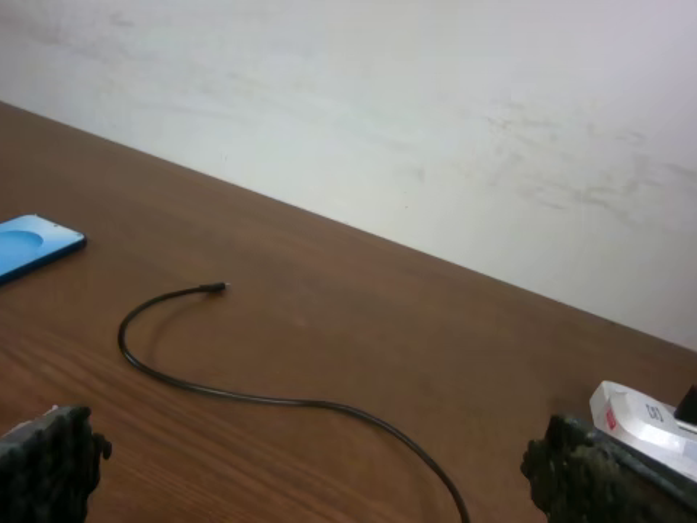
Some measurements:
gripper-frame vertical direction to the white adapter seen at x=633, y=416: down
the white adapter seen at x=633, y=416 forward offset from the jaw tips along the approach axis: 0.183 m
